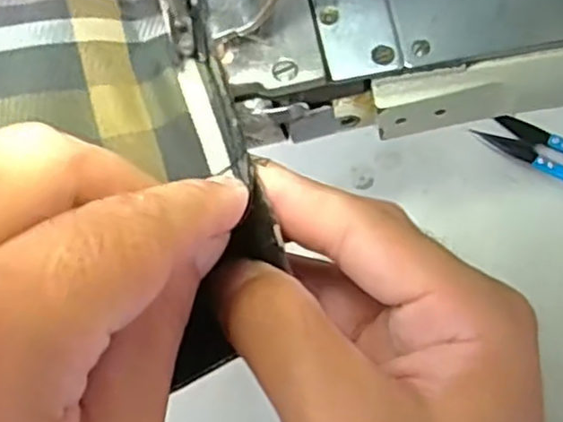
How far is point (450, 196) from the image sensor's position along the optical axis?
325mm

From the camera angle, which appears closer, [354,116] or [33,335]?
[33,335]

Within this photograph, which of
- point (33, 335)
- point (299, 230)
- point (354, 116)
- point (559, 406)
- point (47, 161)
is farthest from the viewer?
point (559, 406)

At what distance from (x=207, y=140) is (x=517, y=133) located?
0.188 metres

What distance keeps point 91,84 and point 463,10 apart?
0.106 m

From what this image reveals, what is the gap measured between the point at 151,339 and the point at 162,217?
0.029m

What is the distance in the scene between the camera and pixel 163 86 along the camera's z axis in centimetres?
20.8

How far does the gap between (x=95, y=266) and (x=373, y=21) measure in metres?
0.118

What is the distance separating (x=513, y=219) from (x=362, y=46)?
0.146 meters

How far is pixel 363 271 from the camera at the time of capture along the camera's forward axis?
7.40 inches

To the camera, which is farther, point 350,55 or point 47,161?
point 350,55

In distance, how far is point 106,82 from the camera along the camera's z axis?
0.677ft

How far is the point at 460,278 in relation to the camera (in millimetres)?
180

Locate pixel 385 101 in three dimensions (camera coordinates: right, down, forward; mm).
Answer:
(32, -33, 212)

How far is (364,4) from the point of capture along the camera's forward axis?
0.211 m

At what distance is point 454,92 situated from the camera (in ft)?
0.689

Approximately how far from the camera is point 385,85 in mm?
209

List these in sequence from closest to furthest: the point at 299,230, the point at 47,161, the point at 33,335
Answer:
1. the point at 33,335
2. the point at 47,161
3. the point at 299,230

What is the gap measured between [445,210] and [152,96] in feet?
0.532

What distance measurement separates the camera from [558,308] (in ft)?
0.988

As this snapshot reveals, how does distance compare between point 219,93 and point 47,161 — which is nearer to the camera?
point 47,161

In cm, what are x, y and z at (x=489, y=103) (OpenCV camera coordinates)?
(6.6, -3.4, 21.8)

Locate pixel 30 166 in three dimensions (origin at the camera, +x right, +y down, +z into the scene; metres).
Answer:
(-0.046, -0.008, 0.145)
